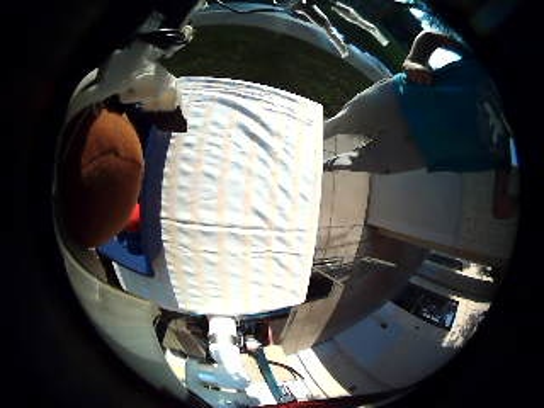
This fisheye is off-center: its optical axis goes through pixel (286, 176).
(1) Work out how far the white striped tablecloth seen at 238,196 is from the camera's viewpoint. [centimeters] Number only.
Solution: 30.6
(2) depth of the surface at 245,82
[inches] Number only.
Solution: 11.9
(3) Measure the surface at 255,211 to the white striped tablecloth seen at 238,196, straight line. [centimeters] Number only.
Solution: 5.8
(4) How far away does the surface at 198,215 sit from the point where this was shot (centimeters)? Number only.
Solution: 27.1
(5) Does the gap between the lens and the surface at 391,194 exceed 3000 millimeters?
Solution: No.
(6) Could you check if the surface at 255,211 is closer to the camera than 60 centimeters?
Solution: Yes.
